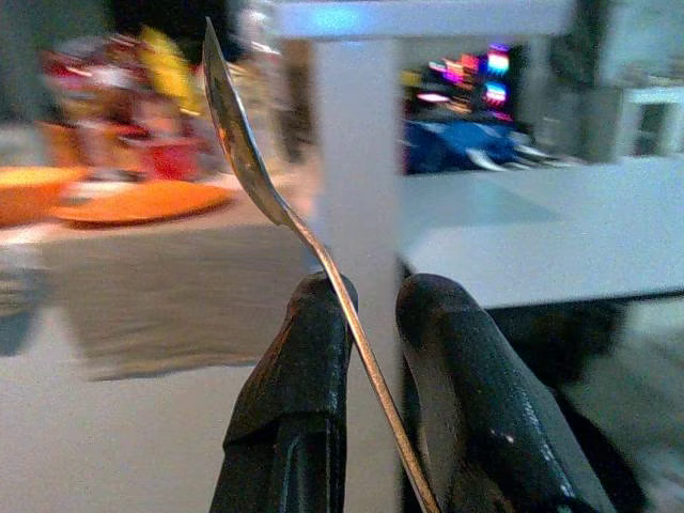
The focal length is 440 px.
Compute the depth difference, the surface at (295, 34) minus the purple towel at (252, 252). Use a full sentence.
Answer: I can't answer that: there isn't a purple towel in the photo.
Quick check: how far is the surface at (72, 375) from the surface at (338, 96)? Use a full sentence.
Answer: The surface at (338, 96) lies at a distance from the surface at (72, 375) of about 52.9 centimeters.
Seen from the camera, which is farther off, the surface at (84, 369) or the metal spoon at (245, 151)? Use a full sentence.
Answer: Of the surface at (84, 369) and the metal spoon at (245, 151), the one with the larger depth is the surface at (84, 369).
